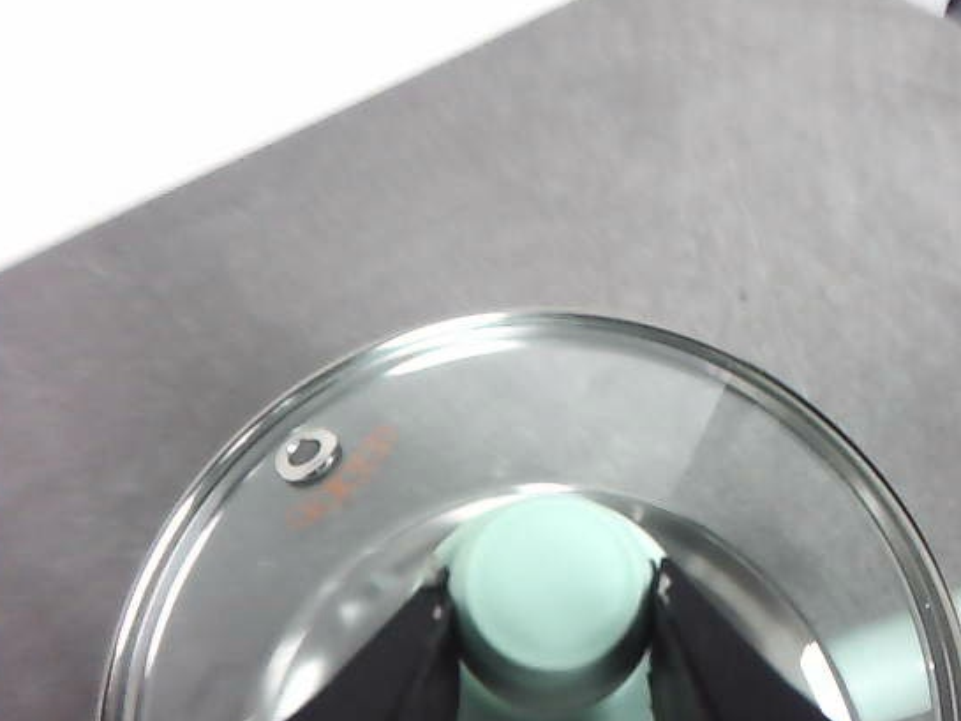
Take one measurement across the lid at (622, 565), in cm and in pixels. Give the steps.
Actual size: about 15.4 cm
Edge pixels: (145, 565), (933, 565)
Size in the image = 933 - 145 = 788 px
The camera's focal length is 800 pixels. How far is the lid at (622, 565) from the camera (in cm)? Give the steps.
Distance from the camera = focal length * actual size / size in the image = 800 * 15.4 / 788 = 15.6 cm
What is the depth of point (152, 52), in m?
0.42
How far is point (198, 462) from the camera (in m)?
0.39
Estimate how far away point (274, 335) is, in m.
0.43
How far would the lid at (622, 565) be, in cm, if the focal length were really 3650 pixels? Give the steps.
Distance from the camera = focal length * actual size / size in the image = 3650 * 15.4 / 788 = 71.3 cm
